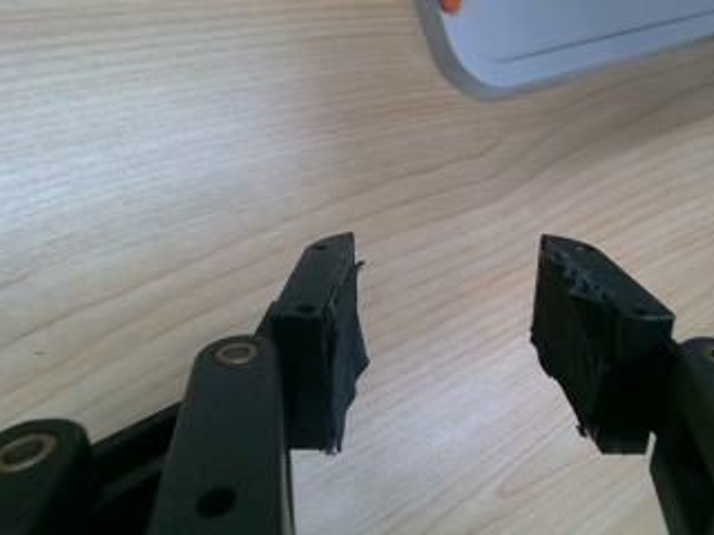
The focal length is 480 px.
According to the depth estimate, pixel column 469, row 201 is 0.18 metres from the camera.
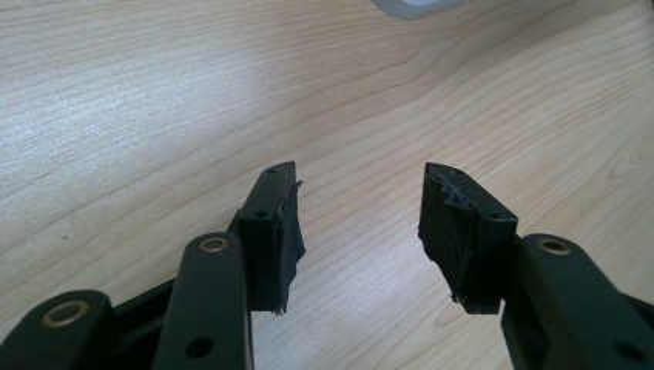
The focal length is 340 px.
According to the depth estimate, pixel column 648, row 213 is 0.26 metres from the camera.
